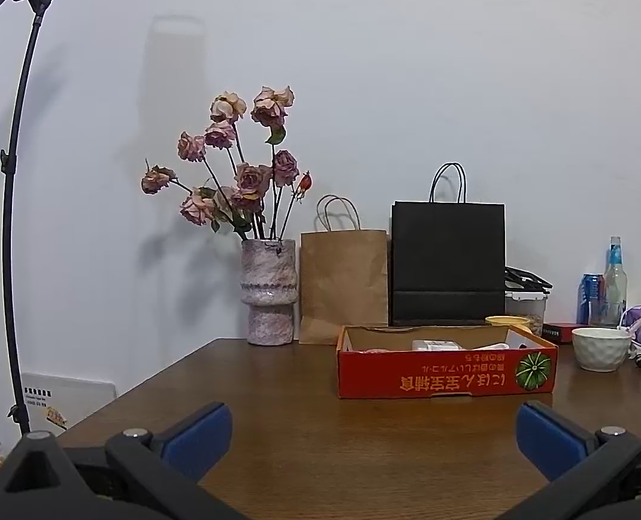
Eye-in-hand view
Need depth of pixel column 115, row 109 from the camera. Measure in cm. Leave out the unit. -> 117.3
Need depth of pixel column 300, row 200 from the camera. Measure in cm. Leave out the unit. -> 111.3
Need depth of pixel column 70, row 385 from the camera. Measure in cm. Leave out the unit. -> 119.1
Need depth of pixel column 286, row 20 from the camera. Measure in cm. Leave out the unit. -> 111.4
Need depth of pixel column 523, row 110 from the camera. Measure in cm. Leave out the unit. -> 104.5
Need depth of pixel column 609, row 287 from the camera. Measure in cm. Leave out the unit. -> 97.7
